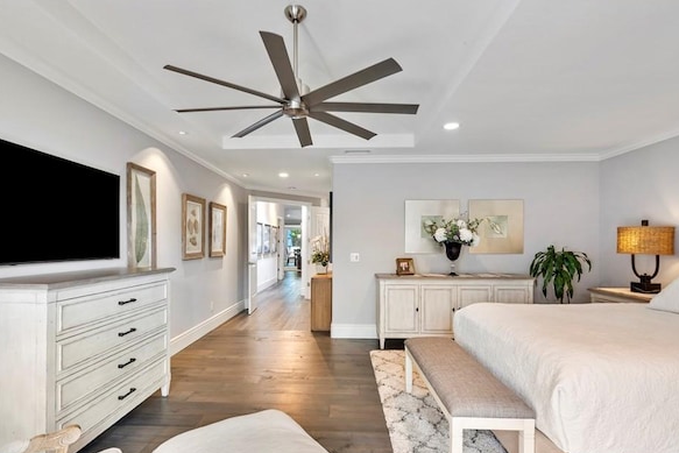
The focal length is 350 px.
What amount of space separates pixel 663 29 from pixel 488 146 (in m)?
2.27

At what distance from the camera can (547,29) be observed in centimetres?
190

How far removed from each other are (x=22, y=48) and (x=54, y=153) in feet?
2.11

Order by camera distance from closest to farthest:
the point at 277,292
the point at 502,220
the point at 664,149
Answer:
the point at 664,149, the point at 502,220, the point at 277,292

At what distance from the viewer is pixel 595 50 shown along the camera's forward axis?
6.97 feet

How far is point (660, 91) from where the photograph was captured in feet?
8.94

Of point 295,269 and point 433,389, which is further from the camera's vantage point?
point 295,269

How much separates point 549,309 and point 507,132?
1.86m

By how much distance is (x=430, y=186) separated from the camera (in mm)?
4694

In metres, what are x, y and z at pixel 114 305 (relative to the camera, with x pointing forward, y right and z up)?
(2.19, -1.46, -0.51)

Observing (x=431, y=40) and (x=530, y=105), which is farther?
(x=530, y=105)

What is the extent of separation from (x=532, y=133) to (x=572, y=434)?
3036 mm

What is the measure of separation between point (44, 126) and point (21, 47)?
477 millimetres

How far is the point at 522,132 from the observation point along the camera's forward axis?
367 centimetres

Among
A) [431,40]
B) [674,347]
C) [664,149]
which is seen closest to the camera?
[674,347]

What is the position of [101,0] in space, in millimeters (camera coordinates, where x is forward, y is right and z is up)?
(1868, -1302, 1234)

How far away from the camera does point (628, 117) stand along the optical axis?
129 inches

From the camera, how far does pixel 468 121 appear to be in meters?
3.33

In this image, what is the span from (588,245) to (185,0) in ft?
16.9

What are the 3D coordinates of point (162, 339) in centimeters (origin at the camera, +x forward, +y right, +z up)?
(274, -143, -91)

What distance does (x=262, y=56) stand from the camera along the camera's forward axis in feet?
8.30

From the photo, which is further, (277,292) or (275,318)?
(277,292)

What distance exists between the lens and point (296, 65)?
2.13 meters
